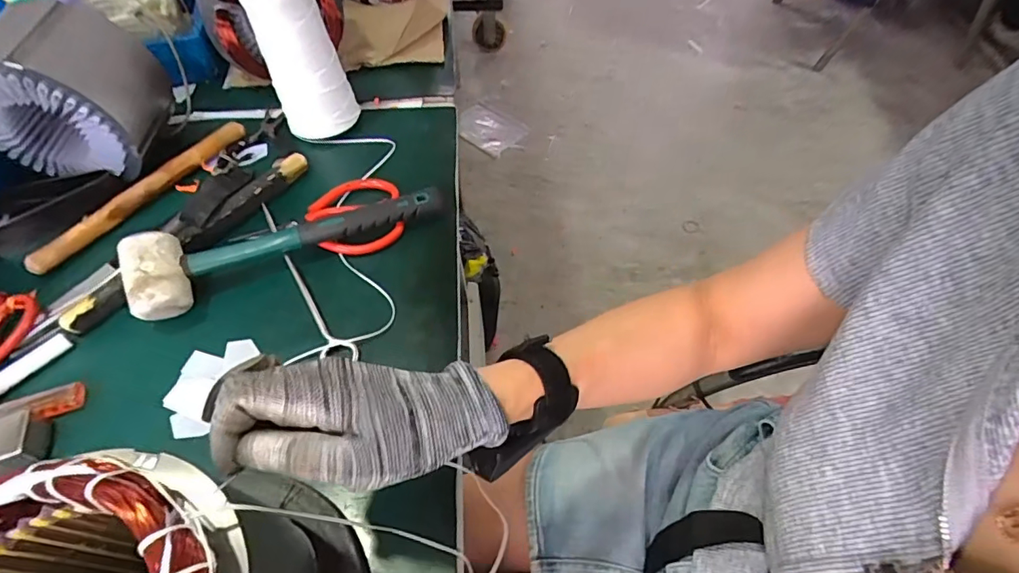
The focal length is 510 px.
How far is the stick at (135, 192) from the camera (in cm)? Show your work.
Edge pixels: (28, 271), (243, 124)
Physical size ≈ 28.0 cm
Size in the image = sqrt((243 - 28)^2 + (271 - 124)^2) = 260 px
Depth = focal length * physical size / size in the image = 510 * 28.0 / 260 = 54.9 cm
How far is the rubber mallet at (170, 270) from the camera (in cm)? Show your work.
Edge pixels: (118, 258), (442, 208)
Physical size ≈ 31.3 cm
Size in the image = sqrt((442 - 118)^2 + (258 - 208)^2) = 328 px
Depth = focal length * physical size / size in the image = 510 * 31.3 / 328 = 48.7 cm
